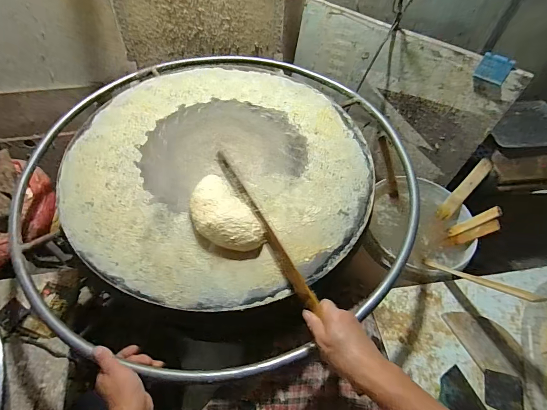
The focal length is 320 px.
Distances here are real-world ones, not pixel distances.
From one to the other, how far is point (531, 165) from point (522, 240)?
339mm

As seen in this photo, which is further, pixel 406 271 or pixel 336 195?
pixel 406 271

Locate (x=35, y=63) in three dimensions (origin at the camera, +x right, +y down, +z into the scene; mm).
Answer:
(-712, -422, 919)

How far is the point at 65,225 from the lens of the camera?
1.820 ft

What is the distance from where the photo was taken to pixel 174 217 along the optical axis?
58.7cm

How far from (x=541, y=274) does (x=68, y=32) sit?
54.76 inches

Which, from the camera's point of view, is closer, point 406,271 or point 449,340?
point 449,340

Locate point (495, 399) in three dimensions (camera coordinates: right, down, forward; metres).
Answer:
(0.419, 0.370, 0.633)

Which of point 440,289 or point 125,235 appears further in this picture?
point 440,289

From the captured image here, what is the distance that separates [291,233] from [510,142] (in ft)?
3.462

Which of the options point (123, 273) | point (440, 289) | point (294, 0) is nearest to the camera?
point (123, 273)

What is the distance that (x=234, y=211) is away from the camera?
1.819ft

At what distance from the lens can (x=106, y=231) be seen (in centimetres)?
55.7

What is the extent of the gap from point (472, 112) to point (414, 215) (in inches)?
16.78

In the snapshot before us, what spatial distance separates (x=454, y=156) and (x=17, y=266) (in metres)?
1.090

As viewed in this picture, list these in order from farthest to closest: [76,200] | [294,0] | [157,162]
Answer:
[294,0]
[157,162]
[76,200]

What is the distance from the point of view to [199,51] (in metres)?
1.015

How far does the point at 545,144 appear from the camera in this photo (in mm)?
1171

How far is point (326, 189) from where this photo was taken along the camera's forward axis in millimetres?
648

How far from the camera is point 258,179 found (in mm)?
646

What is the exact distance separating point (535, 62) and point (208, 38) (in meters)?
1.542

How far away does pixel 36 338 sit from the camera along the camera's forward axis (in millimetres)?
643

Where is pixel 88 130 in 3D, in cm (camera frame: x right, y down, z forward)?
(-41.8, -16.8, 69.9)
